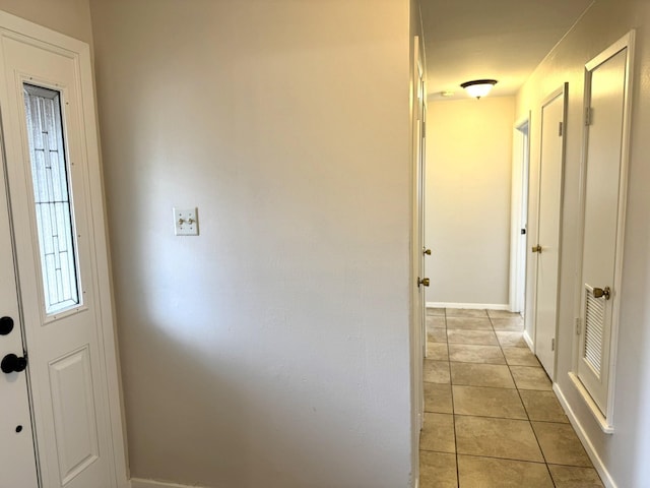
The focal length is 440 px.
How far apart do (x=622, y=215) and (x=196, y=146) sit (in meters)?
1.83

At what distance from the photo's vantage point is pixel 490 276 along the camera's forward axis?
506 cm

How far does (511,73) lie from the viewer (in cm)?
375

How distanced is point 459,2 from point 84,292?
2.26 meters

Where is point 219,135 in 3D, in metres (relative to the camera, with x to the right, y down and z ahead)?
(-0.43, -0.44, 1.81)

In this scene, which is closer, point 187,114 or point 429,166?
point 187,114

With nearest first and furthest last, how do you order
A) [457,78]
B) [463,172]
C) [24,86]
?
[24,86]
[457,78]
[463,172]

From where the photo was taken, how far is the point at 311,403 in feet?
6.10

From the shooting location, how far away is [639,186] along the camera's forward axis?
1765 mm

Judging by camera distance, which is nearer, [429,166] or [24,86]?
[24,86]

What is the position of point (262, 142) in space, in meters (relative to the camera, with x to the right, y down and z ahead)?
(-0.25, -0.41, 1.77)

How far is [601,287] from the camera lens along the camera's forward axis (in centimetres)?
215

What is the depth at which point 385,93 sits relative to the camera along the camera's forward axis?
1.62 meters

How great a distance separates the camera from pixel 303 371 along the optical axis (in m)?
1.85

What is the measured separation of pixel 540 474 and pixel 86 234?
2.43 meters

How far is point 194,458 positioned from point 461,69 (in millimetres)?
3321

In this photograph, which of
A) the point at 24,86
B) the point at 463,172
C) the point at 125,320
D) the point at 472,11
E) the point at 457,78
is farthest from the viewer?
the point at 463,172

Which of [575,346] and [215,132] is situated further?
[575,346]

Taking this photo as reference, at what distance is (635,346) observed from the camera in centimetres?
180

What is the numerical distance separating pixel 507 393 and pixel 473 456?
82 centimetres

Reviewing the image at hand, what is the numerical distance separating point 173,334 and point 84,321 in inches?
14.2

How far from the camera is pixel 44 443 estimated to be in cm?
167

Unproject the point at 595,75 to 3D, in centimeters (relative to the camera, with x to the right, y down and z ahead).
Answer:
(140, -87, 228)
